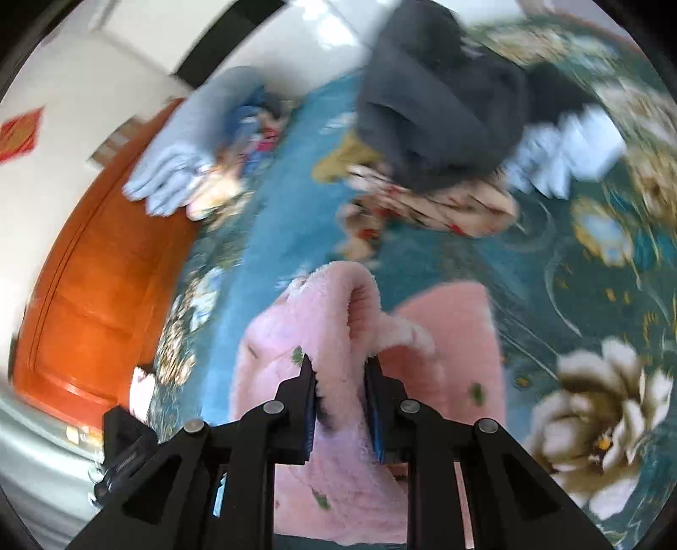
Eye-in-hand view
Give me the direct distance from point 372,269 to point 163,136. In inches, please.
Estimated: 33.7 inches.
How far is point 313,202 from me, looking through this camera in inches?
21.1 inches from the camera.
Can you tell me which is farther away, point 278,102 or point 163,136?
I think point 278,102.
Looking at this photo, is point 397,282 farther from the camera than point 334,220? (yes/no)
no
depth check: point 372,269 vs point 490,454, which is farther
Point 372,269, I'd say.
